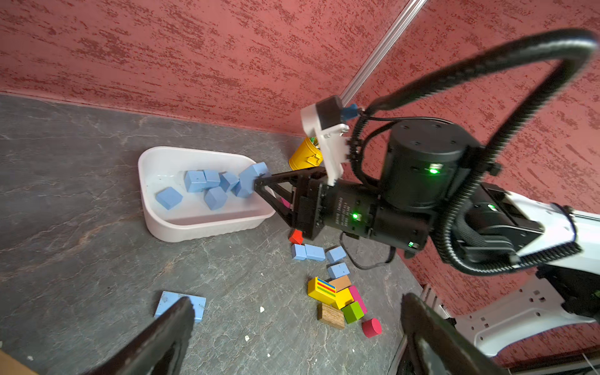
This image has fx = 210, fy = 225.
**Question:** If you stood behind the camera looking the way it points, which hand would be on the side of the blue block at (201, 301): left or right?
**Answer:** left

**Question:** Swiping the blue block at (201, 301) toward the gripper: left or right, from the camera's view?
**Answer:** right

